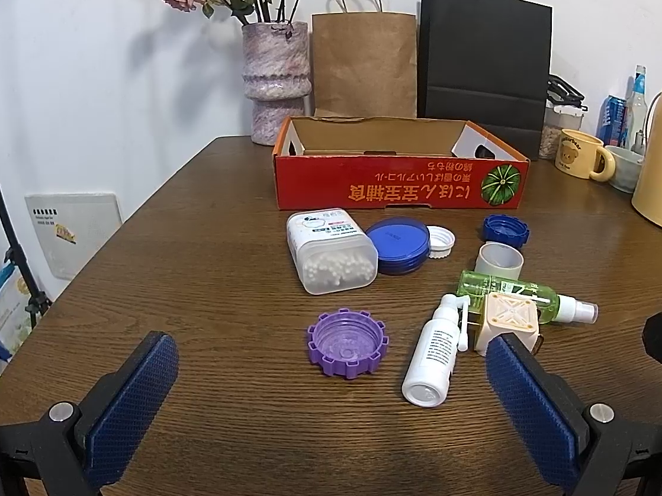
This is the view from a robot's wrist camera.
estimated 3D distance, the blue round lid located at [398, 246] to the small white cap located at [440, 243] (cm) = 5
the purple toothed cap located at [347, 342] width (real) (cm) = 5
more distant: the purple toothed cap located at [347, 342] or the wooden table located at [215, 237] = wooden table
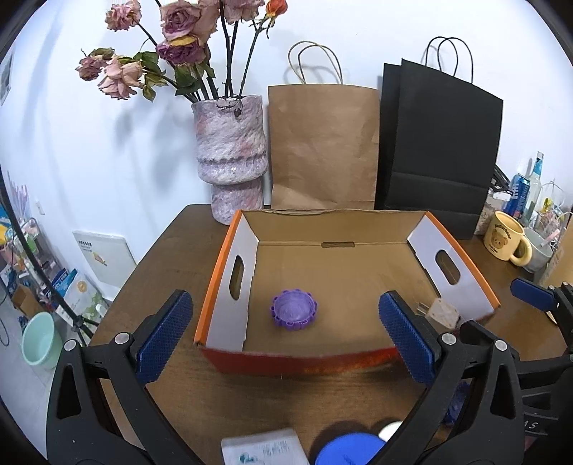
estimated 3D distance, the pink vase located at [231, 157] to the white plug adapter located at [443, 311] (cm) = 37
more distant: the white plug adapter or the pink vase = pink vase
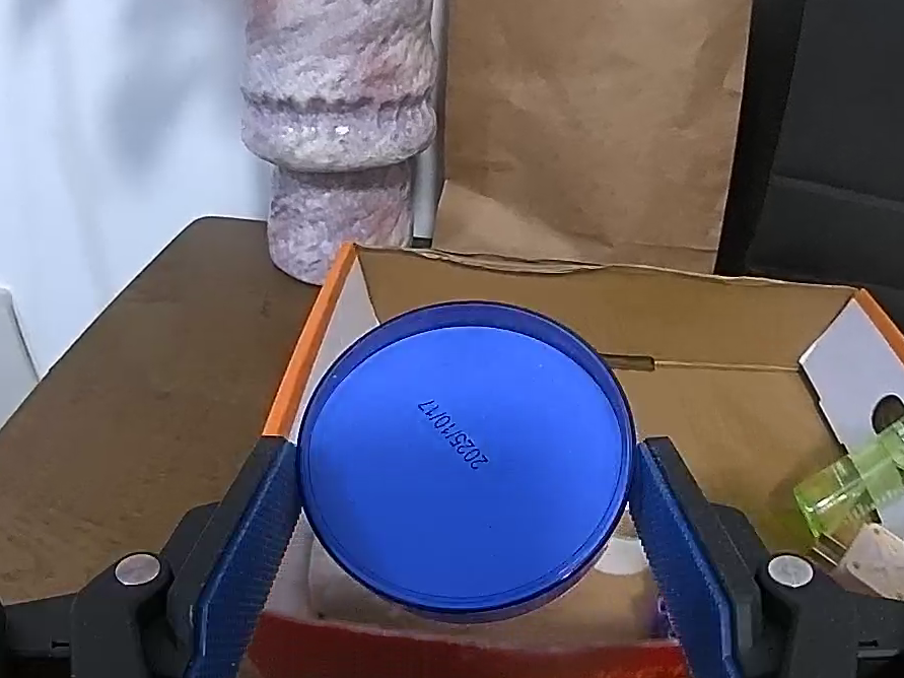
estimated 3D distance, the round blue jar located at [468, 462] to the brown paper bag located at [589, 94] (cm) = 32
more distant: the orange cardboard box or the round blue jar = orange cardboard box
